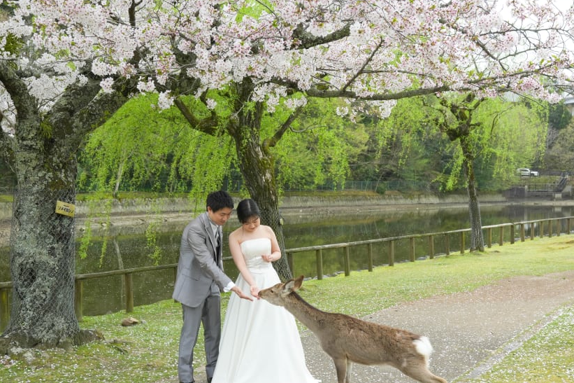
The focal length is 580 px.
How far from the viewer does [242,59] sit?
23.0 ft

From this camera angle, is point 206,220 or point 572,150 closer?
point 206,220

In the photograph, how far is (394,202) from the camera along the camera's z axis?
168 ft

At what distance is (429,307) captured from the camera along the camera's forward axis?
377 inches

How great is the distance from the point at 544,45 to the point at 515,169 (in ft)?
152

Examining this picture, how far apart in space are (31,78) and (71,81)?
2.51 ft

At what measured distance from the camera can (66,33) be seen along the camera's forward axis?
26.2 ft

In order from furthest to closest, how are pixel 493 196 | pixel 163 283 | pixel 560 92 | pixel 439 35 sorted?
pixel 493 196, pixel 163 283, pixel 560 92, pixel 439 35

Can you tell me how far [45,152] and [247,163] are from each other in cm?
460

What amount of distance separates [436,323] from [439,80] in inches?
135

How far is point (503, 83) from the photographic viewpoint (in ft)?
23.4

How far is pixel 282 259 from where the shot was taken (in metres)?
11.2

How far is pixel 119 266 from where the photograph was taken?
62.6 ft

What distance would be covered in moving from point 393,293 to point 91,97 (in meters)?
6.71

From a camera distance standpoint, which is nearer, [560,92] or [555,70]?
[555,70]

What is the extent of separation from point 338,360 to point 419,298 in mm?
6125

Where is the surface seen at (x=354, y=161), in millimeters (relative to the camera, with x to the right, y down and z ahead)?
(5401, -2410, 46798)

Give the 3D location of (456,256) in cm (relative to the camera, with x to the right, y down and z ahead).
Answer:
(534, 204, 1816)

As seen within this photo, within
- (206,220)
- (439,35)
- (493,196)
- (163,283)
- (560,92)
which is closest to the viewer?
(206,220)

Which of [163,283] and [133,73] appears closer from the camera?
[133,73]

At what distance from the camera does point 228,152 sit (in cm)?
1117

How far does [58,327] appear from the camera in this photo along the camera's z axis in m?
6.58

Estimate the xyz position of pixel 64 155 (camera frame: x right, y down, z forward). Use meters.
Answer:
(-2.56, -0.42, 6.79)
